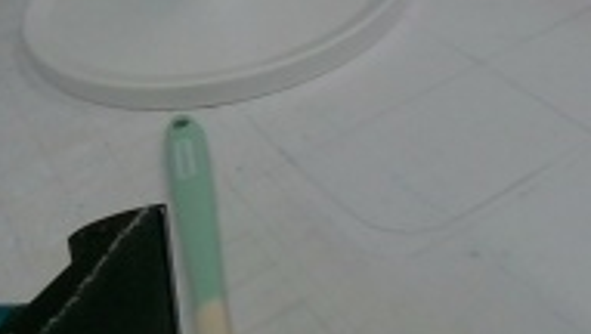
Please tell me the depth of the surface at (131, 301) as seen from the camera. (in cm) 8.8 centimetres.
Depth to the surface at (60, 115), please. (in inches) 12.5 inches.
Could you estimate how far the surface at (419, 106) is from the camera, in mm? 283 millimetres.
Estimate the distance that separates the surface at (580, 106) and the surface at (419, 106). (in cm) 6.6 centimetres.
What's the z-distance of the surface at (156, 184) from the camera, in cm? 27.1 centimetres.
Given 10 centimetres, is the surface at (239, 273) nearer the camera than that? No.
